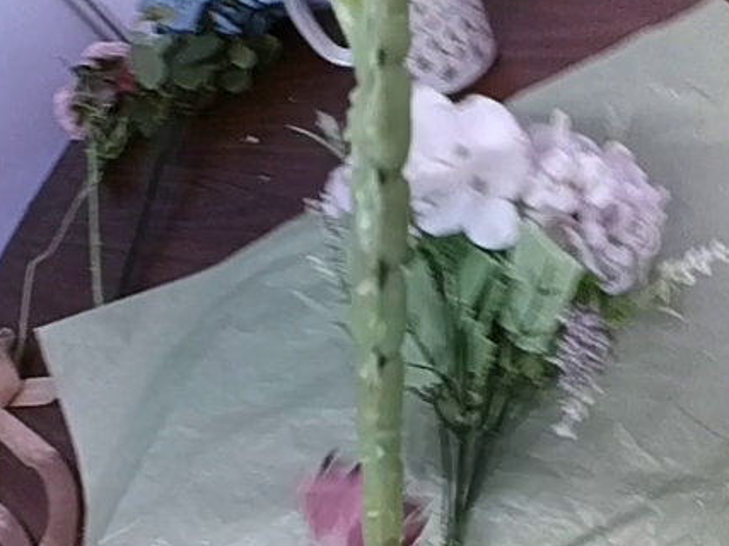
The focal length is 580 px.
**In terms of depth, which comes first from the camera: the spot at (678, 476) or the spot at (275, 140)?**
The spot at (678, 476).

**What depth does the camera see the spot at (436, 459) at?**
Around 26.2 cm.

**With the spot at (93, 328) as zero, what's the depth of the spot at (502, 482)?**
Around -14.3 cm.

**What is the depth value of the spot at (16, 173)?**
Around 66.8 cm.

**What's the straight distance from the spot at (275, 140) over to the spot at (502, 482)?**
Around 32.0 cm.

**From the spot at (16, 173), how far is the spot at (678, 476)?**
Around 78.3 cm.

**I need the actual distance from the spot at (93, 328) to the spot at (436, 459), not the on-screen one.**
Around 26.6 cm.

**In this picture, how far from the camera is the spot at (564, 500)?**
Around 22.8 cm.

